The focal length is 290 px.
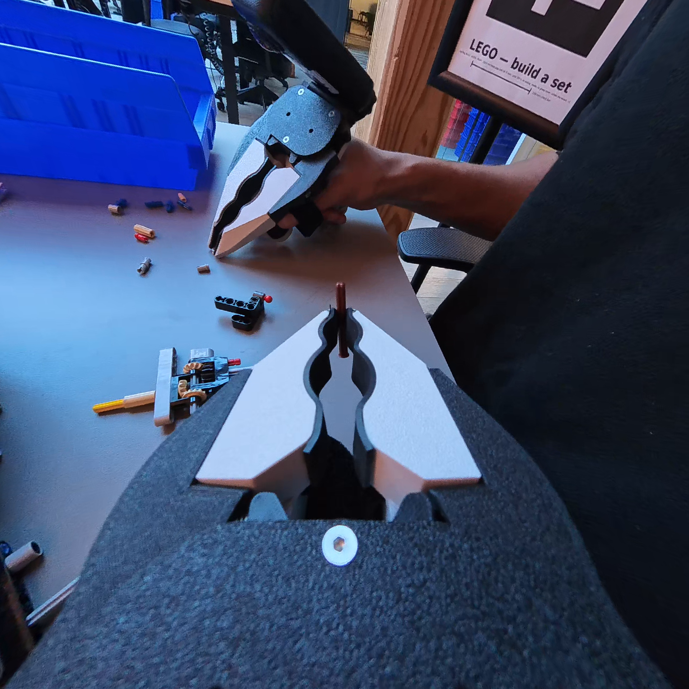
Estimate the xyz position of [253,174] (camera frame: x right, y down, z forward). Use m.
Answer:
(-0.078, -0.146, 0.249)

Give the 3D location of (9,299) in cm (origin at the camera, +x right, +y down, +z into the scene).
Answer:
(-23.0, -3.1, 19.9)

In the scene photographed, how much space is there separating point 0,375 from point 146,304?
0.086m

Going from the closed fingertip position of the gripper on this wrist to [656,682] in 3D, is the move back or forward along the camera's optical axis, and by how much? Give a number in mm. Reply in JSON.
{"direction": "back", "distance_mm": 113}

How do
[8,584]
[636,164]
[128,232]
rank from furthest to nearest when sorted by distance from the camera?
1. [128,232]
2. [636,164]
3. [8,584]

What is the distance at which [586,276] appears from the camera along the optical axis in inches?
7.79

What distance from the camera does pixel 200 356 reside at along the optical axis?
187mm

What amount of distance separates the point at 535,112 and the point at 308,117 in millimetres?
398

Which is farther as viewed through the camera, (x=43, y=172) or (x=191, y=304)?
(x=43, y=172)

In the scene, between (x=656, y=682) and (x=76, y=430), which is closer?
(x=656, y=682)

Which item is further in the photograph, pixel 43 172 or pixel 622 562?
pixel 43 172

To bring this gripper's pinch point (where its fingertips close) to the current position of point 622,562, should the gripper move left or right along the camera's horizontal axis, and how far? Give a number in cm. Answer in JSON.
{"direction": "right", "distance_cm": 14.3}

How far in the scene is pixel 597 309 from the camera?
0.189m

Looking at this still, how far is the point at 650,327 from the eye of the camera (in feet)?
0.531

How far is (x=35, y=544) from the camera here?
123 millimetres

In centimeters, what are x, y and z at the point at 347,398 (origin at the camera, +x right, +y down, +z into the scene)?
(0.2, 3.7, 19.9)

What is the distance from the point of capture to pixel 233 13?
1.912m

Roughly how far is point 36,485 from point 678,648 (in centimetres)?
30.3

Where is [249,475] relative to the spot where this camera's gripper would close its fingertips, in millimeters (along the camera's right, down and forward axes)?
(-21, 44, -88)

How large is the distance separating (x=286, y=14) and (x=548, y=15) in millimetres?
430

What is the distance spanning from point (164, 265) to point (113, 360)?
101 mm

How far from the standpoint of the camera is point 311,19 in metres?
0.173

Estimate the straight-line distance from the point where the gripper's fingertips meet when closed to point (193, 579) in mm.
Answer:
121

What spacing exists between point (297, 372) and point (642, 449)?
187mm

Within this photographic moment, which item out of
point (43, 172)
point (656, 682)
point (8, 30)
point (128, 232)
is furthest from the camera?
point (8, 30)

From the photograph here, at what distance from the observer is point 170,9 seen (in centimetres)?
227.2

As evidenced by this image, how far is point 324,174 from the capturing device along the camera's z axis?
0.233m
